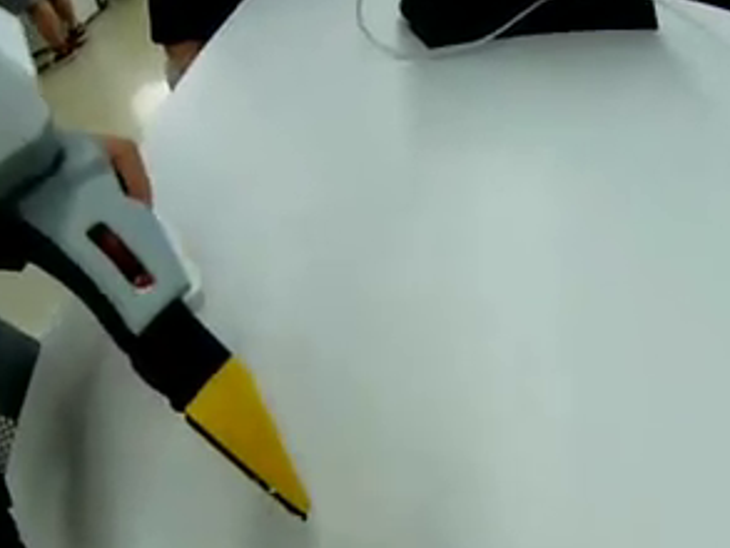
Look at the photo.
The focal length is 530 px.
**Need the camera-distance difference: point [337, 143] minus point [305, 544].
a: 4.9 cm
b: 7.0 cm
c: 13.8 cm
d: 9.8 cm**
c: 13.8 cm

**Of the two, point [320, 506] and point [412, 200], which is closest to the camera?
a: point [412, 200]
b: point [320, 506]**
b: point [320, 506]

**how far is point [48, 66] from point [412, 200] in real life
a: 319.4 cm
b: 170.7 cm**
a: 319.4 cm

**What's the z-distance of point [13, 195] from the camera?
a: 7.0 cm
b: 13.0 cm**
b: 13.0 cm

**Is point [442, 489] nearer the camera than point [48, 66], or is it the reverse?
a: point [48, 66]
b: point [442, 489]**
b: point [442, 489]

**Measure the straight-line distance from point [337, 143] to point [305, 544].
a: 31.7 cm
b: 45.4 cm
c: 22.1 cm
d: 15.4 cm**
c: 22.1 cm

